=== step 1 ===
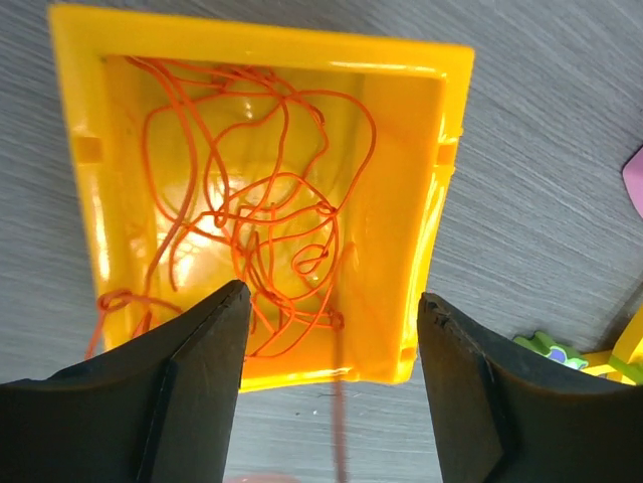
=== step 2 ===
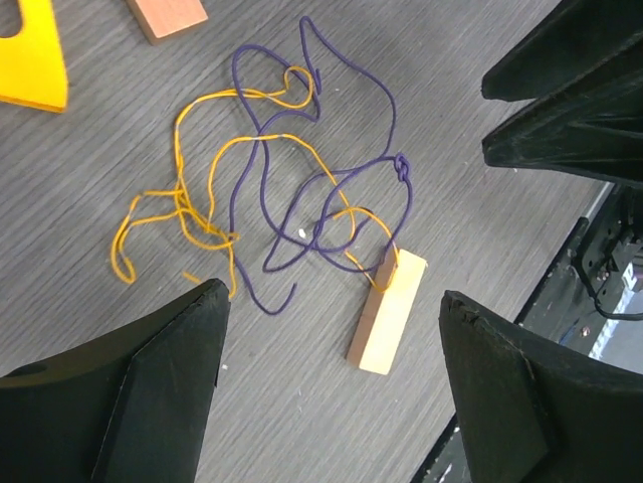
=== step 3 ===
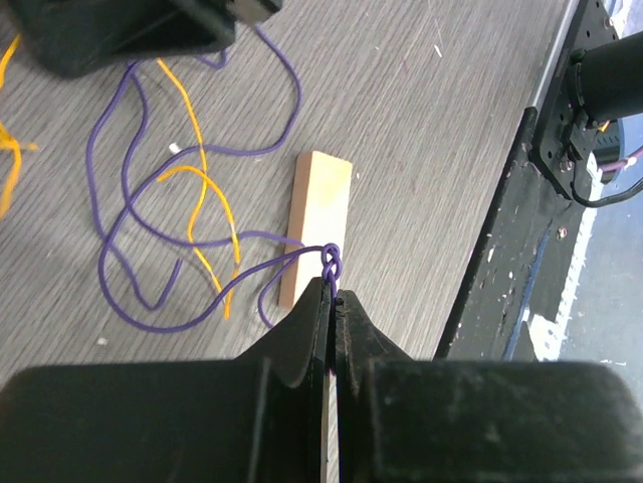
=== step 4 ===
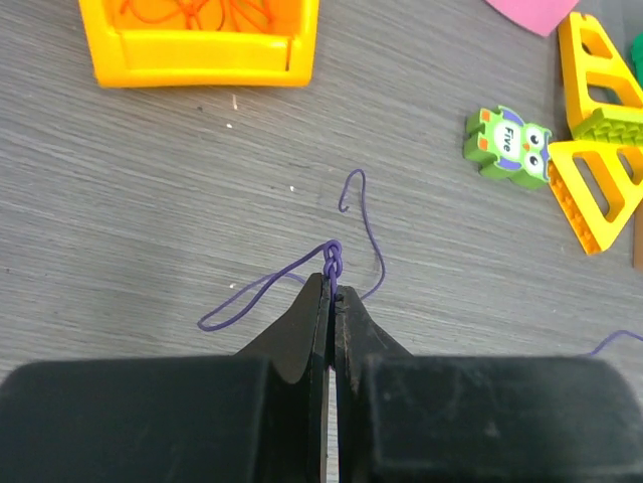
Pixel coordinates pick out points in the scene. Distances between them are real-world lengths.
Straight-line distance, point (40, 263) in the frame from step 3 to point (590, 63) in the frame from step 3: 0.404 m.
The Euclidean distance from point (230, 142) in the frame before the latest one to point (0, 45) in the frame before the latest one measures 0.085 m.
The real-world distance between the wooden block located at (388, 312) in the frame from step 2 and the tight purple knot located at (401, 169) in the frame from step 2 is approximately 0.088 m.
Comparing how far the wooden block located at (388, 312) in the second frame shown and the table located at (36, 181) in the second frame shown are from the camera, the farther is the wooden block.
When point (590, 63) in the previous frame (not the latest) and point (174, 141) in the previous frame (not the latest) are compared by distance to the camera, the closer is point (174, 141) in the previous frame (not the latest).
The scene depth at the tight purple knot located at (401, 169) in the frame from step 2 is 0.269 m.
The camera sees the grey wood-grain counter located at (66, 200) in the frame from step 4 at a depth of 0.241 m.
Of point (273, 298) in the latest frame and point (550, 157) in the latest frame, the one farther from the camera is point (550, 157) in the latest frame.
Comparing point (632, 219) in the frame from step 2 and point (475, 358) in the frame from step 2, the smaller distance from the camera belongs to point (475, 358) in the frame from step 2.
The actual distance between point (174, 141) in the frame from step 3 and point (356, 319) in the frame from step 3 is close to 0.120 m.
